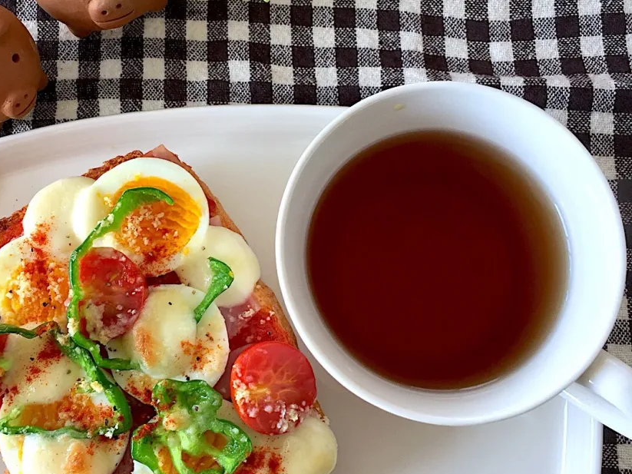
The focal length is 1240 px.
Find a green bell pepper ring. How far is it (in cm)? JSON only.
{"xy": [77, 258], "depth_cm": 38.3}
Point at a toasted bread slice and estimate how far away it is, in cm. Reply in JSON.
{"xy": [257, 326], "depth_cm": 40.0}
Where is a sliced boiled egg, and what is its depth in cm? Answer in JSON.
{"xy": [42, 406], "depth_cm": 38.9}
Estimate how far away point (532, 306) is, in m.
0.389
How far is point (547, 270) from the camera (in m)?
0.387
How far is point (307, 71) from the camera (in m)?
0.448
